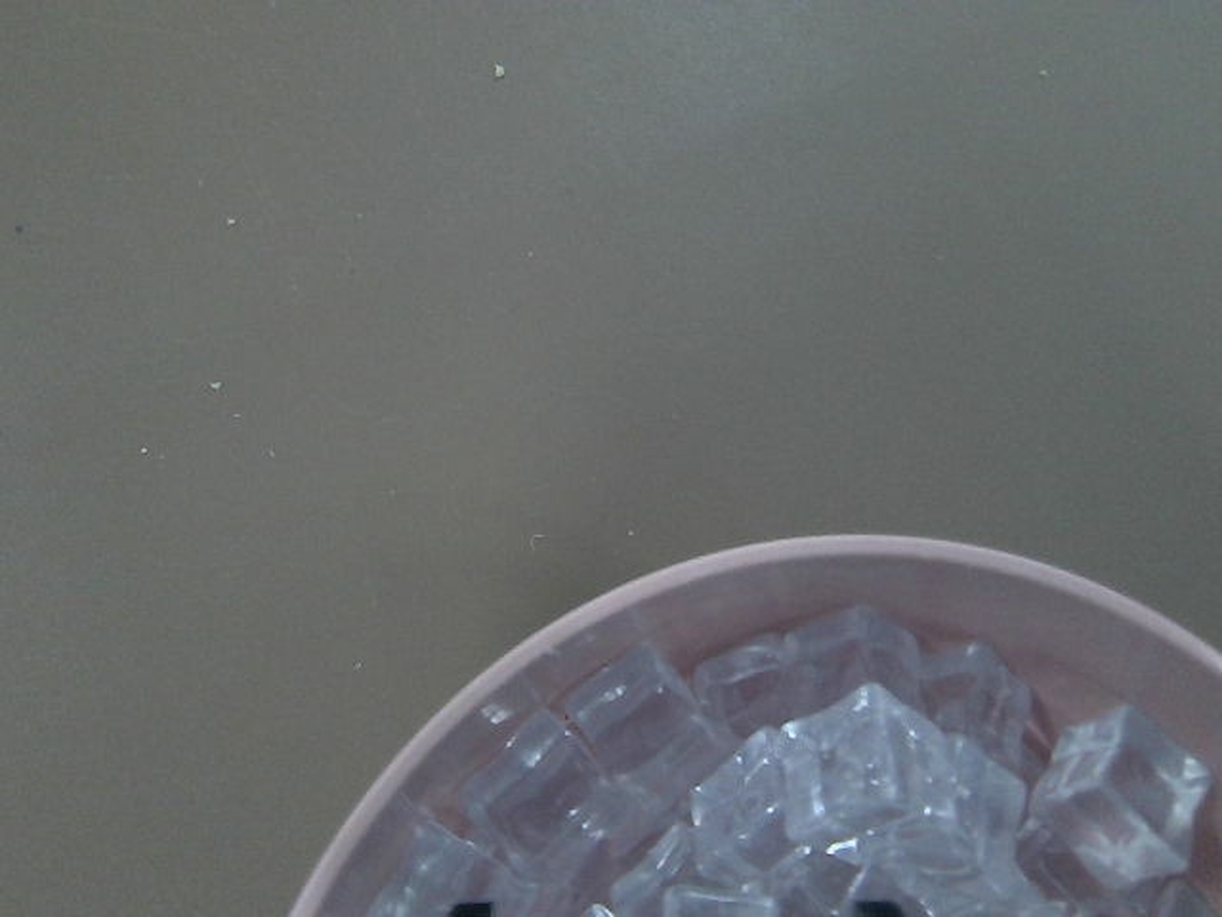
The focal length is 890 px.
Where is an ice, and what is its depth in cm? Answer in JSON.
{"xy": [1117, 793], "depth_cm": 16.6}
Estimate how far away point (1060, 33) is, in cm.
29.4
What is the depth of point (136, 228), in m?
0.25
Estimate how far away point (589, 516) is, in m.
0.24
